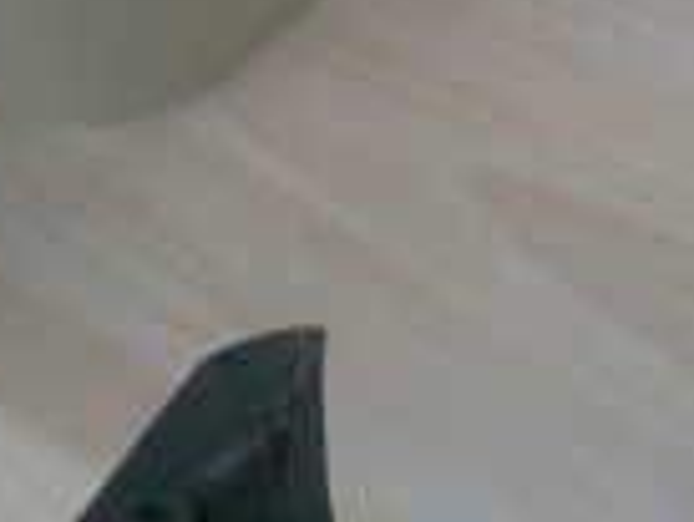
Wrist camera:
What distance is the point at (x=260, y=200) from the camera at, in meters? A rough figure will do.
~0.21 m.

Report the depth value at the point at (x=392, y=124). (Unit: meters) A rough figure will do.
~0.22 m.

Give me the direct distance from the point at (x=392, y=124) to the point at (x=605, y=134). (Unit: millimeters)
~42 mm.

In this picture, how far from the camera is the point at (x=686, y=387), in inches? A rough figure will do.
~7 in.

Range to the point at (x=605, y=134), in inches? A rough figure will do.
~8 in.

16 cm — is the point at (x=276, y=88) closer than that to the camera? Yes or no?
No.

